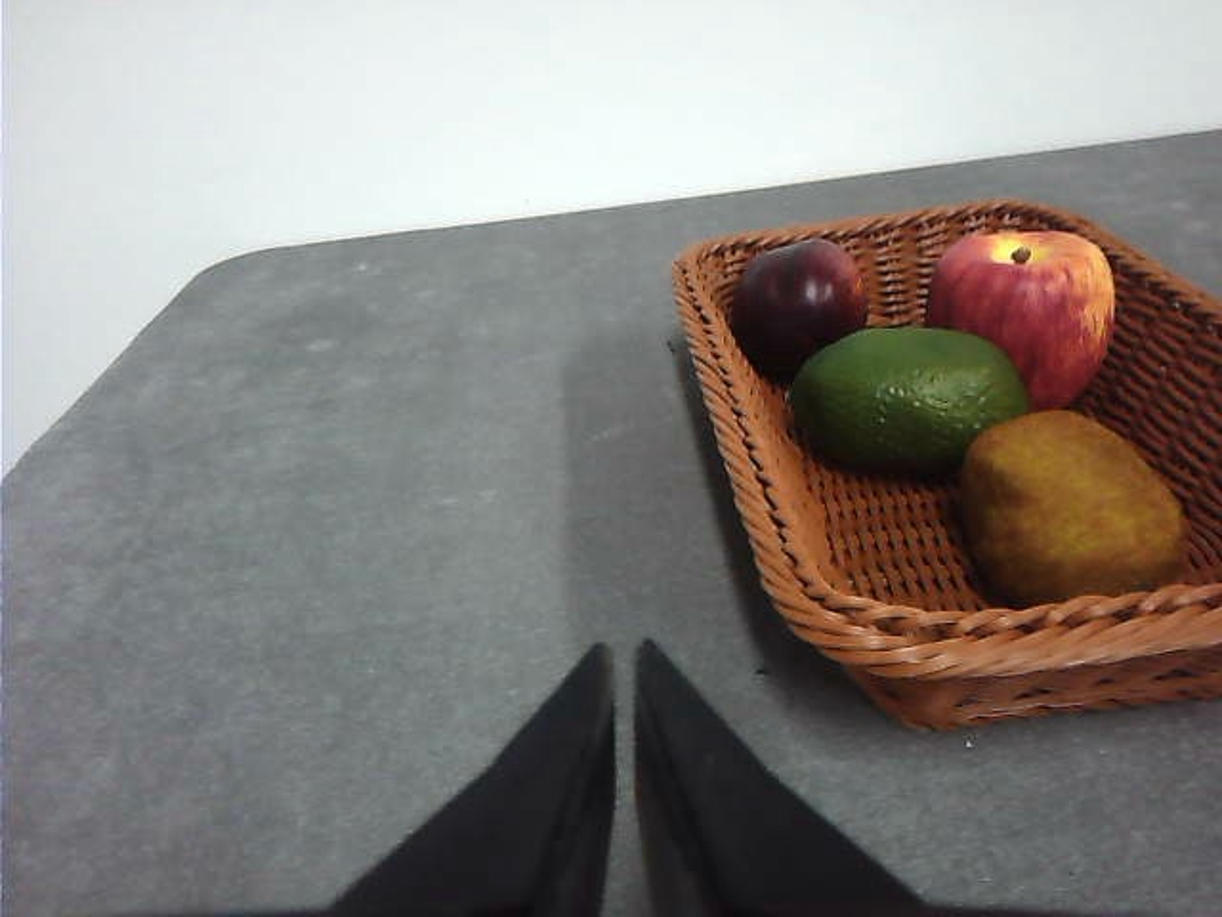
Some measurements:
1. Would it be false to say the red-yellow apple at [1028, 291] is to the right of the dark red round fruit at [799, 297] from the camera's view?
no
2. After the red-yellow apple and the dark red round fruit at [799, 297] trade places, the red-yellow apple ends up on which side of where it started in the image, right or left?
left
3. If the gripper is at the image centre, which way, left or right, must it move in the image to reach the wicker basket at [863, 564]?
right
